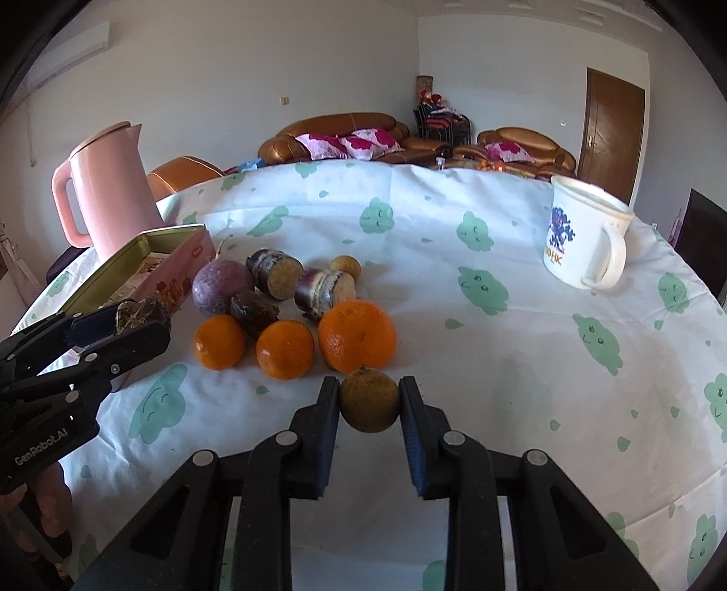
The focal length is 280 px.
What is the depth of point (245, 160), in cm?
220.9
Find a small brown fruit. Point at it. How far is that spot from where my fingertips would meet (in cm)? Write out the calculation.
Where the fingertips would meet: pixel (369, 390), depth ≈ 12.9 cm
Small brown fruit: pixel (369, 400), depth ≈ 10.5 cm
Forward = object depth - fingertip depth = 10.5 - 12.9 = -2.4 cm
Right of the fingertips ≈ 0.0 cm
Down from the fingertips ≈ -0.2 cm
Distance = √(forward² + right² + down²) = √((-2.4)² + 0.0² + (-0.2)²) = 2.4 cm
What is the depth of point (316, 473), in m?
0.064
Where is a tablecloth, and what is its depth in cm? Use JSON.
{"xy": [500, 328], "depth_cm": 19.2}
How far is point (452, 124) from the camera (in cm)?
302.9
